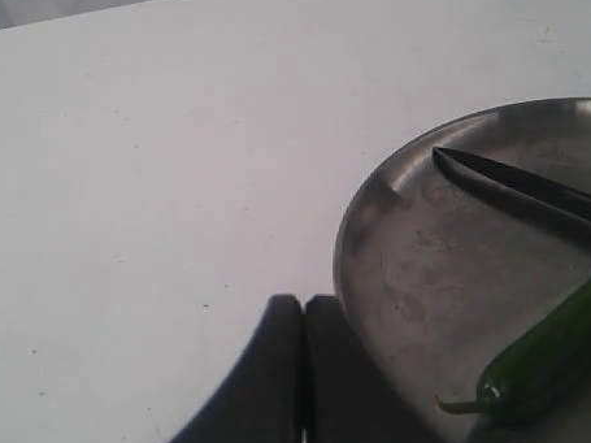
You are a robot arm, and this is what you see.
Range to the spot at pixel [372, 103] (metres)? ~0.453 metres
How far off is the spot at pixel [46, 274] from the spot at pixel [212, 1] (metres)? ~0.404 metres
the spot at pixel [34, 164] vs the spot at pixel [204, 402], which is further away The spot at pixel [34, 164]
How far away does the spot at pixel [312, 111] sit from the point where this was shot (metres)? ~0.457 metres
